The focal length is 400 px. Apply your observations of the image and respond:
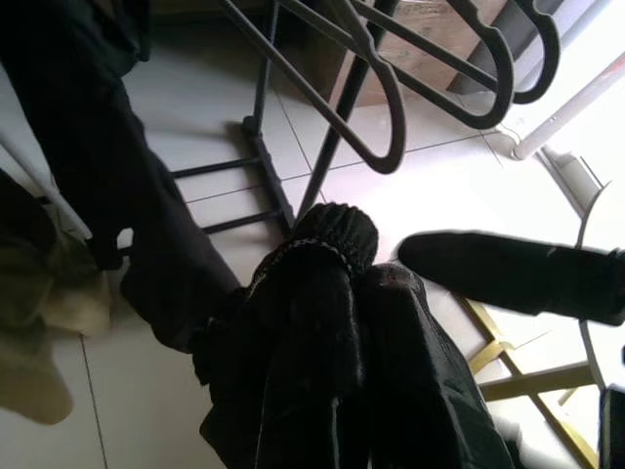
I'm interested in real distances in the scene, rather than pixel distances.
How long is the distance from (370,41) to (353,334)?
191 mm

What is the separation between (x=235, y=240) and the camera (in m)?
0.89

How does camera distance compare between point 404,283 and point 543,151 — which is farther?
point 543,151

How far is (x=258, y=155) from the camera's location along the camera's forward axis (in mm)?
1000

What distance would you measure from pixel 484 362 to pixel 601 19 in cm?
89.2

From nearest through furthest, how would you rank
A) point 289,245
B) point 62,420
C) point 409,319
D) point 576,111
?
point 409,319
point 289,245
point 62,420
point 576,111

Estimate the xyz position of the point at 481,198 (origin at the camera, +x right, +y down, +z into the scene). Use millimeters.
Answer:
(456, -96, 1093)

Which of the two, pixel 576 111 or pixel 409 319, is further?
pixel 576 111

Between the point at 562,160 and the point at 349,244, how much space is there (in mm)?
1379

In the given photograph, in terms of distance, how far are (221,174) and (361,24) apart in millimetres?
794

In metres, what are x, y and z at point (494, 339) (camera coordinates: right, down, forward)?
(0.422, 0.252, 0.938)

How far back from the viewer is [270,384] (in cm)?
6.1

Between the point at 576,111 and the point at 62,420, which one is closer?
the point at 62,420

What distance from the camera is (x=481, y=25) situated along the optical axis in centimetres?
23.5

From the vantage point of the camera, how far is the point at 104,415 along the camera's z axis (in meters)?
0.71

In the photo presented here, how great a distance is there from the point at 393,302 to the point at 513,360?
1.01 m

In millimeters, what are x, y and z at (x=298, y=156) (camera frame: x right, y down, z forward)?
(-49, -199, 1029)

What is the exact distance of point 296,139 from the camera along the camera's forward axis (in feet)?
3.46

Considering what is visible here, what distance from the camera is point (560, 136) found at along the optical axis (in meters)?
1.22

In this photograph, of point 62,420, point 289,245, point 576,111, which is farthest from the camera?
point 576,111

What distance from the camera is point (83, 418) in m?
0.71

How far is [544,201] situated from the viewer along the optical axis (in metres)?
1.15

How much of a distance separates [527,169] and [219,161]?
90.3cm
